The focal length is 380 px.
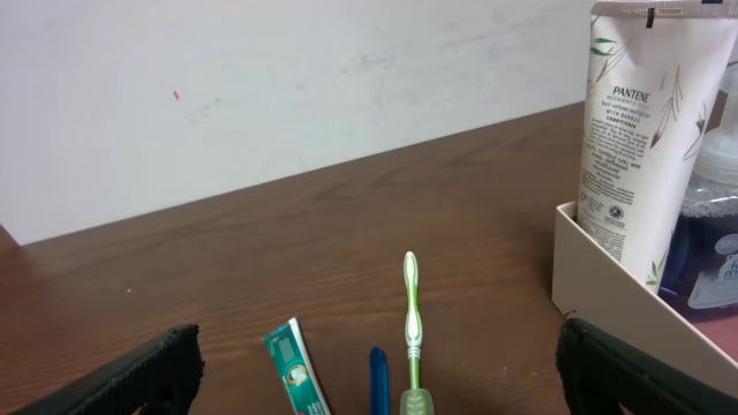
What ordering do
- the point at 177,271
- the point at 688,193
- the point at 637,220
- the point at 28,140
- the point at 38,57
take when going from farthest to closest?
1. the point at 28,140
2. the point at 38,57
3. the point at 177,271
4. the point at 688,193
5. the point at 637,220

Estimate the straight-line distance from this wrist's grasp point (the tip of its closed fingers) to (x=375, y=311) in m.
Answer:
0.248

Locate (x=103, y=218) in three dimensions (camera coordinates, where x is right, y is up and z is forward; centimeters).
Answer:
(-45.3, -1.7, 62.6)

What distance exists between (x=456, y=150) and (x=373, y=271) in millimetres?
279

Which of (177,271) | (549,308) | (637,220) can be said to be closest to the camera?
(637,220)

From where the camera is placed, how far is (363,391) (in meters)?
0.273

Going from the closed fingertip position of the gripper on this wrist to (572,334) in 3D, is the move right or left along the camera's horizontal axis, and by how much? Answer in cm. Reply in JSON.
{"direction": "right", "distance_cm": 4.5}

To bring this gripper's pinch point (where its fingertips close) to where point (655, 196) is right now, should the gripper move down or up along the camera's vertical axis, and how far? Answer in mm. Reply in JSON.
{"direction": "up", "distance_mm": 40}

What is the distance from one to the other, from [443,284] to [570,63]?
1.517 ft

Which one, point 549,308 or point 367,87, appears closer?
point 549,308

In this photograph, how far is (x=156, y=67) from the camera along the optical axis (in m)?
0.522

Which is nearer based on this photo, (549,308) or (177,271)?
(549,308)

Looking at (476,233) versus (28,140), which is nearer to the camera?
(476,233)

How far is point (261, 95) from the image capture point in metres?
0.558

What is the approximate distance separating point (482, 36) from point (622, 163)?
0.433 metres

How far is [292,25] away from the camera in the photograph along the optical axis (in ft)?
1.697

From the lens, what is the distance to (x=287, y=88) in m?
0.558

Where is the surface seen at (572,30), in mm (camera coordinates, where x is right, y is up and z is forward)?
(307, 272, 568)

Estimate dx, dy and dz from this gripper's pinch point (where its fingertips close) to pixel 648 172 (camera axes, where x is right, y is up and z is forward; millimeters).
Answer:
(137, 51, 87)

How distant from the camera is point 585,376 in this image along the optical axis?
0.073 m

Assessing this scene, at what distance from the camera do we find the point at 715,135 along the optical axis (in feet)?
0.686

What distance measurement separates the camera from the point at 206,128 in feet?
1.878

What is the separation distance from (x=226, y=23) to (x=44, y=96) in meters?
0.281

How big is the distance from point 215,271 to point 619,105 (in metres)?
0.424

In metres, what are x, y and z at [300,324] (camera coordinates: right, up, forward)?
(-0.066, -0.107, 0.344)

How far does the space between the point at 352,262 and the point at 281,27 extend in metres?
0.345

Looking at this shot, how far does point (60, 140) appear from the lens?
554 millimetres
